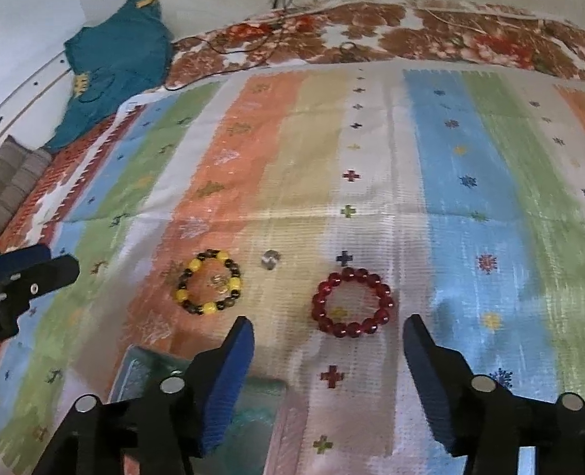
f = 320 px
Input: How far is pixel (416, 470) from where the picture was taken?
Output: about 0.17 metres
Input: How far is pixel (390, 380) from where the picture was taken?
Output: about 0.22 metres
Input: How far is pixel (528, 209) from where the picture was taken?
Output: about 0.29 metres
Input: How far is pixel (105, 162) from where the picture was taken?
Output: about 0.58 metres
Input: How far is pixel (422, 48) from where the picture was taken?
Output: about 0.59 metres
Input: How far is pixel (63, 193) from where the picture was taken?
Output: about 0.57 metres
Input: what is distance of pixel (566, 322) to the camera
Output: about 0.20 metres
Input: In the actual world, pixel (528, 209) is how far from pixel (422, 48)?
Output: about 0.50 metres
